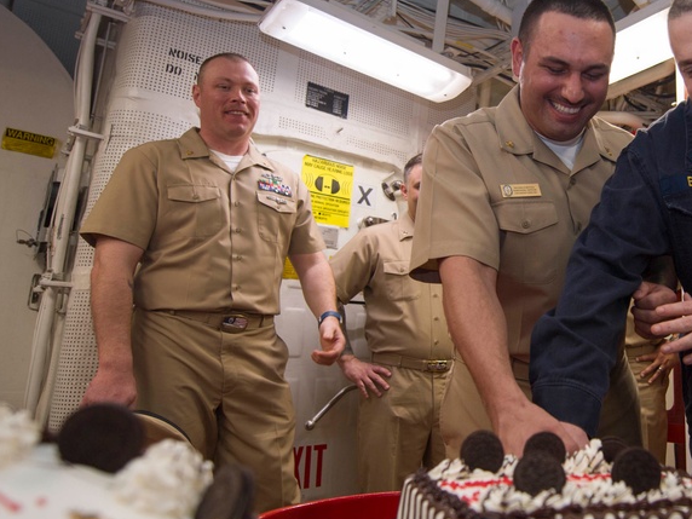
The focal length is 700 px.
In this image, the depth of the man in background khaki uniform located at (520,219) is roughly 4.5 feet.
